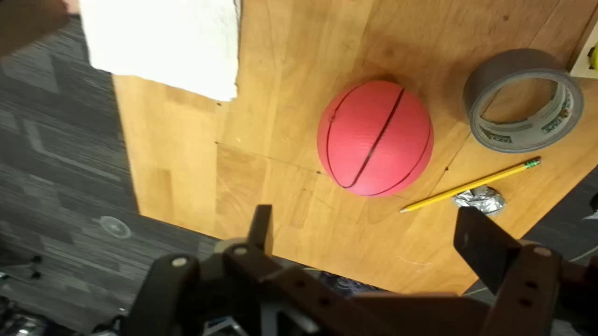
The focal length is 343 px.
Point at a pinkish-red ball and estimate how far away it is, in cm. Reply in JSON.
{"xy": [375, 137], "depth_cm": 31.7}
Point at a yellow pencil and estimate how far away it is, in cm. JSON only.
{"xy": [467, 188], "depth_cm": 43.4}
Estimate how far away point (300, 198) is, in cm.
51.3
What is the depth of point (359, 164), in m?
0.33
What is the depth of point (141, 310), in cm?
8.7
